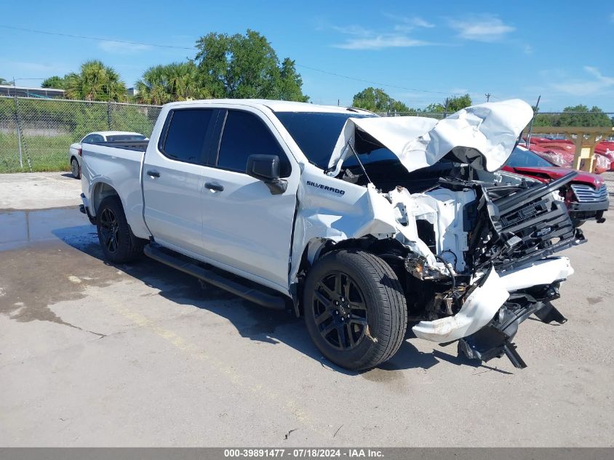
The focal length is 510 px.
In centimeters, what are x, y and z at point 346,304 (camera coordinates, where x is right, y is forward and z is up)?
(30, 384, -56)

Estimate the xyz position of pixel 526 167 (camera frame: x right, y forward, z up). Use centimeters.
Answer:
(400, 933, 114)

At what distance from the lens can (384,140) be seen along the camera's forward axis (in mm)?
3845

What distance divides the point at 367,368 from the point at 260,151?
2032 millimetres

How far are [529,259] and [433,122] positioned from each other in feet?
4.20

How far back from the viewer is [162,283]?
235 inches

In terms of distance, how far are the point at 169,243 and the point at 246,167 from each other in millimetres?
1901

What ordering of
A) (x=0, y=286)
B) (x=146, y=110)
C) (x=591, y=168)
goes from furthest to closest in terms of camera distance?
(x=146, y=110)
(x=591, y=168)
(x=0, y=286)

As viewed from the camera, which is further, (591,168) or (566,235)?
(591,168)

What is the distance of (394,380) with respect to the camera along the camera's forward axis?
12.6ft

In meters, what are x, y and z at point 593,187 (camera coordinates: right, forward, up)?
(4.70, 8.41, 0.69)

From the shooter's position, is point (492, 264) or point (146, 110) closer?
point (492, 264)

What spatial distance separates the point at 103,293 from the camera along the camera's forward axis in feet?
18.4

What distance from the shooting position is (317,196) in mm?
3932

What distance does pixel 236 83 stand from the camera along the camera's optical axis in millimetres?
37629

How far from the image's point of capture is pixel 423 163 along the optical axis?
3710 mm

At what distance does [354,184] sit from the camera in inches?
151

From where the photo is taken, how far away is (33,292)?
5592 mm

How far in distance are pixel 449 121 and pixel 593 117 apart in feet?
75.9

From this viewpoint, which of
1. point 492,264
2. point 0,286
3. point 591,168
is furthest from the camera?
point 591,168

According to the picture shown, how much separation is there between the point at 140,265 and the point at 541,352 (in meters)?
4.77

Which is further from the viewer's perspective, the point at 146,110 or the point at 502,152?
the point at 146,110

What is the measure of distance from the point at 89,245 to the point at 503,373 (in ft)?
20.2
